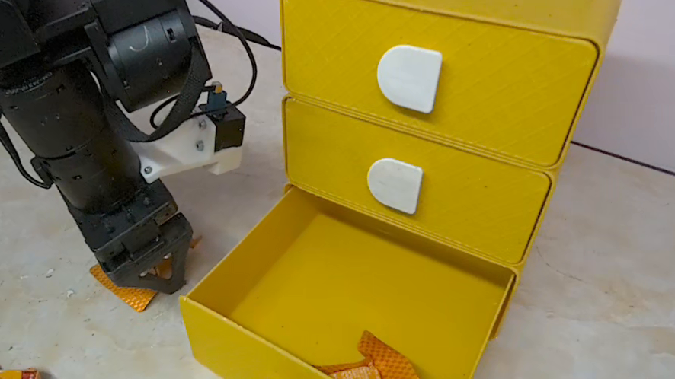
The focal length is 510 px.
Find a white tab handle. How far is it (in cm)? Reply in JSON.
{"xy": [407, 74], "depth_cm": 30.8}
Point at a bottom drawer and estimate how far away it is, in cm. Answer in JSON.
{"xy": [326, 273], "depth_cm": 45.3}
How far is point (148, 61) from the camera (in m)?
0.300
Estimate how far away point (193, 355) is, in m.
0.395
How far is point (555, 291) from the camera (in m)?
0.436
